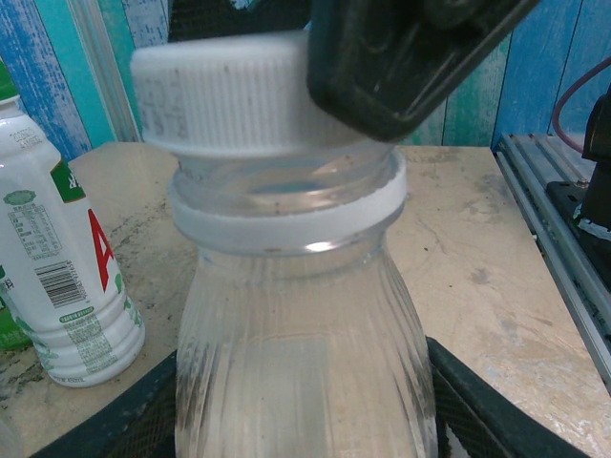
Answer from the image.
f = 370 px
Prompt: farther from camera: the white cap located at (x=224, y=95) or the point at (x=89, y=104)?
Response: The point at (x=89, y=104) is the farther one.

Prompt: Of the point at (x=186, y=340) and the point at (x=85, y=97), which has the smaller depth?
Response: the point at (x=186, y=340)

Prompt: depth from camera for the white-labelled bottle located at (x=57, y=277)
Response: Depth: 20.7cm.

